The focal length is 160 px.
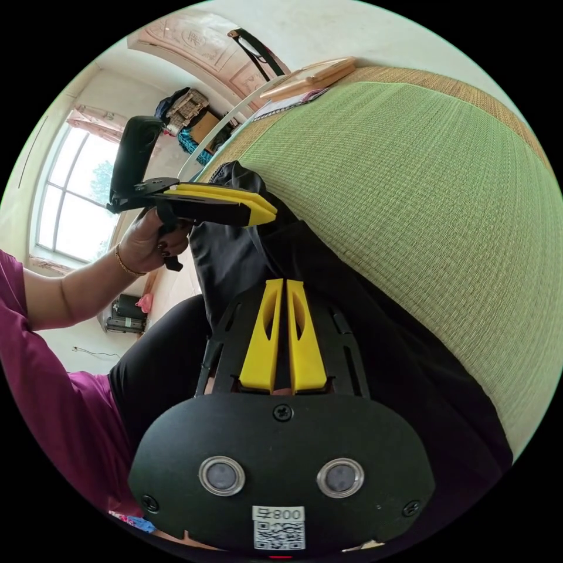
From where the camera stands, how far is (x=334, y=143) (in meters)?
0.268

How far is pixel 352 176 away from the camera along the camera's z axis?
0.230 m

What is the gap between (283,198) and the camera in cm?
30.8

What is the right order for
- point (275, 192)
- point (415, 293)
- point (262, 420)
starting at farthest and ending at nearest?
1. point (275, 192)
2. point (415, 293)
3. point (262, 420)

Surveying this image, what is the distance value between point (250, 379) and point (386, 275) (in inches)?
7.36

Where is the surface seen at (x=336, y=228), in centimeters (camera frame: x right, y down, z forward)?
(7.5, -8.5, 22.9)

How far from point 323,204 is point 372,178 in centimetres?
9.5

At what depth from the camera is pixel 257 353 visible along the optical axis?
0.229 feet

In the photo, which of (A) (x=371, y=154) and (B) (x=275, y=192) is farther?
(B) (x=275, y=192)

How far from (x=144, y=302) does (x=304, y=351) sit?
4341 mm

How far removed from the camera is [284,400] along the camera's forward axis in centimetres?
4.8

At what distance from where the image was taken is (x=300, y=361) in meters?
0.068

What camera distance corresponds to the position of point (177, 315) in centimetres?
33.6

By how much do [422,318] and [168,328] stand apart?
17.86 inches

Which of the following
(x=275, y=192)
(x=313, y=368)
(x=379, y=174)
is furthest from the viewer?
(x=275, y=192)

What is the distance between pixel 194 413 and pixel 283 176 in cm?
41.3

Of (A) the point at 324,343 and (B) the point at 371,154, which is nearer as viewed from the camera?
(A) the point at 324,343

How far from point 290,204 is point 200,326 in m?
0.320

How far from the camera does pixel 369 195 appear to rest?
20.8 cm

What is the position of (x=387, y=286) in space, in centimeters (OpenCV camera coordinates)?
(12.1, 0.1, 17.3)

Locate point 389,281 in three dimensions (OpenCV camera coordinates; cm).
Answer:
(12.4, -0.5, 17.4)

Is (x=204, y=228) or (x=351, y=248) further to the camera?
(x=204, y=228)

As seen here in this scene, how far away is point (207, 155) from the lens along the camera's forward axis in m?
1.886
